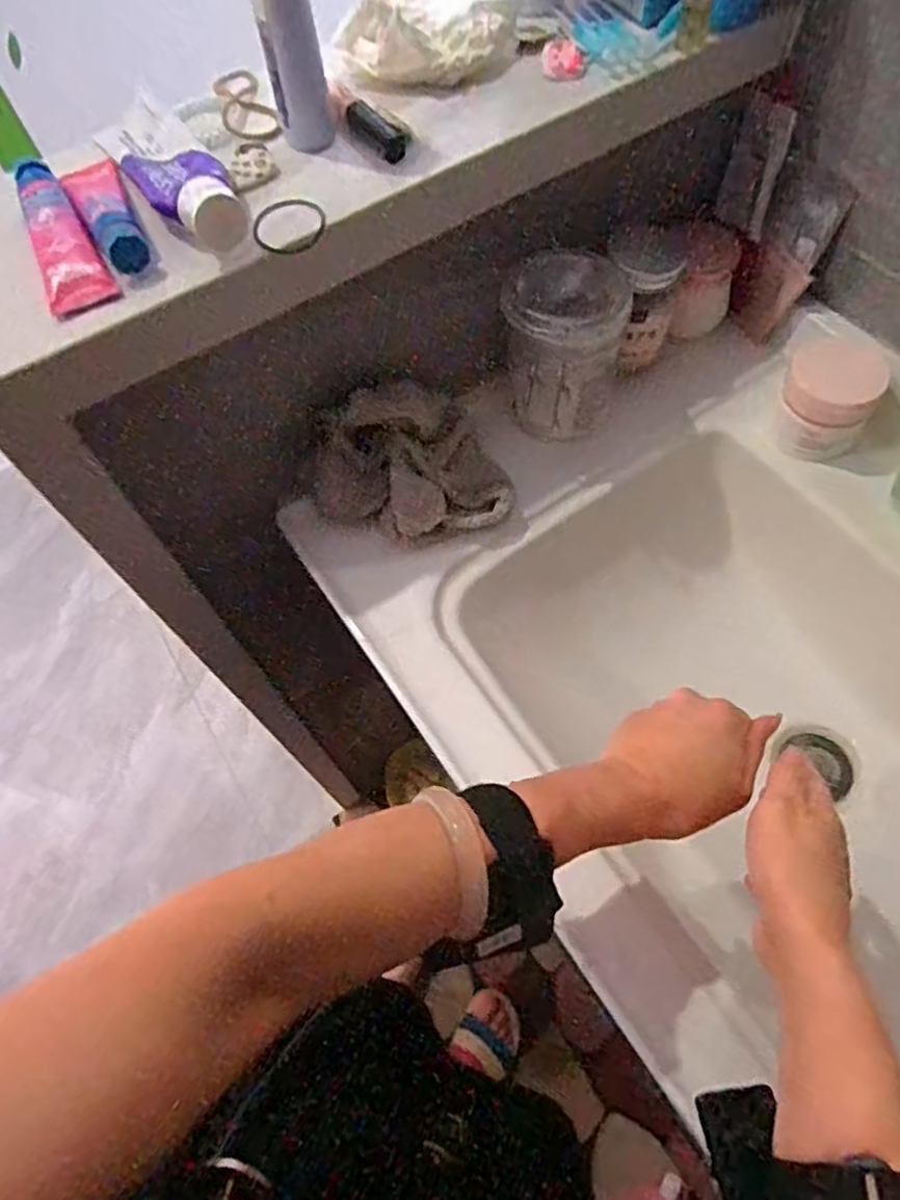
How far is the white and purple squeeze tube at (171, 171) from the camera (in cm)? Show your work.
Endpoints: (123, 117), (242, 241)
Actual span ≈ 10.2 cm
Span in pixels = √((242 - 123)² + (241 - 117)²) = 172 px
Focal length ≈ 700 px
Distance from the camera = focal length · actual span / span in pixels = 700 · 10.2 / 172 = 41.5 cm
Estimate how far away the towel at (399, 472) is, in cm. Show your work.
Endpoints: (308, 487), (514, 489)
Actual span ≈ 16.0 cm
Span in pixels = √((514 - 308)² + (489 - 487)²) = 206 px
Distance from the camera = focal length · actual span / span in pixels = 700 · 16.0 / 206 = 54.4 cm
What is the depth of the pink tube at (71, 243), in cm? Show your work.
Endpoints: (28, 163), (88, 310)
Actual span ≈ 9.0 cm
Span in pixels = √((88 - 28)² + (310 - 163)²) = 159 px
Distance from the camera = focal length · actual span / span in pixels = 700 · 9.0 / 159 = 39.6 cm
